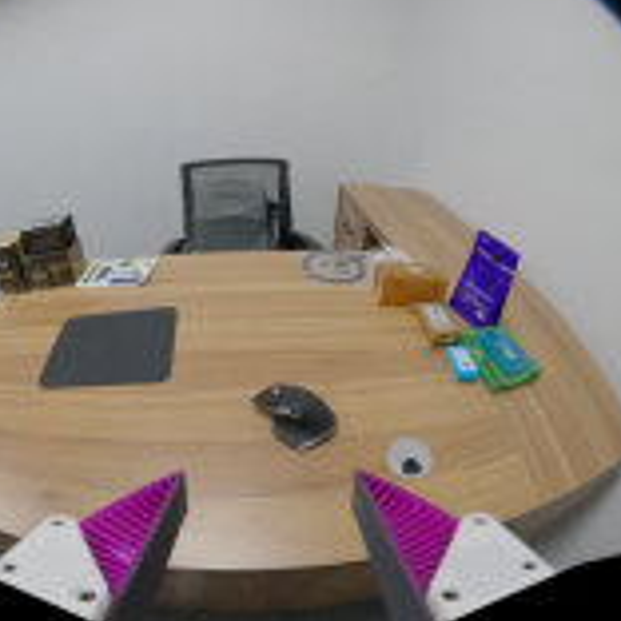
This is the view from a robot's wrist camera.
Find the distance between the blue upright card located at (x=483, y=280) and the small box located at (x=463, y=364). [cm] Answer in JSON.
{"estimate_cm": 21.9}
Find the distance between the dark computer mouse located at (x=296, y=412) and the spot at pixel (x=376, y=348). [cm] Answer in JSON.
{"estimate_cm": 24.2}
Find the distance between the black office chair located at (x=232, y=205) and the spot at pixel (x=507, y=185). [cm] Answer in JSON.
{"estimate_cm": 101.8}
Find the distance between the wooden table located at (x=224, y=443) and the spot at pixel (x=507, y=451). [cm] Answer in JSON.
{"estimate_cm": 43.6}
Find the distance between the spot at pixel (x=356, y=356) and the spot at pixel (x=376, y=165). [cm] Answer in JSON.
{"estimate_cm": 162.1}
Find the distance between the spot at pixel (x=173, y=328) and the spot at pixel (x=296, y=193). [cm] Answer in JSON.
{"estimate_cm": 151.0}
